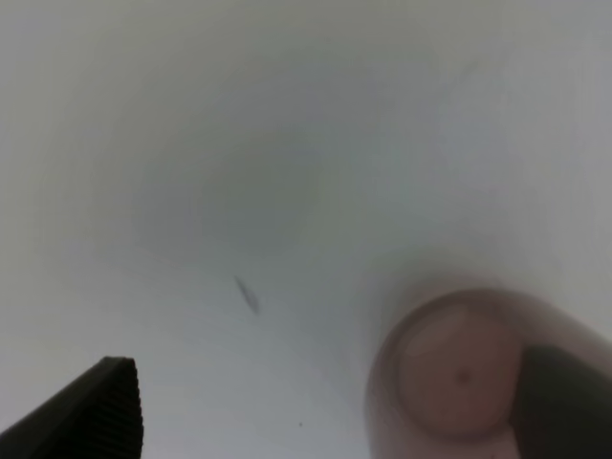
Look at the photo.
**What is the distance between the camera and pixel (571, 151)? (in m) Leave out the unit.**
0.156

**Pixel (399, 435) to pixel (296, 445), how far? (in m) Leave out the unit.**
0.031

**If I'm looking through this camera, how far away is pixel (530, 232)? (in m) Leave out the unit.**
0.161

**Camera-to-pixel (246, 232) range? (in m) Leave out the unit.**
0.161

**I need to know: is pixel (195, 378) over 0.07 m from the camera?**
Yes

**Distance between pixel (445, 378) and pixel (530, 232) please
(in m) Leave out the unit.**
0.048

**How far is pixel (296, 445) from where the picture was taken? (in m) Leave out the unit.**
0.176

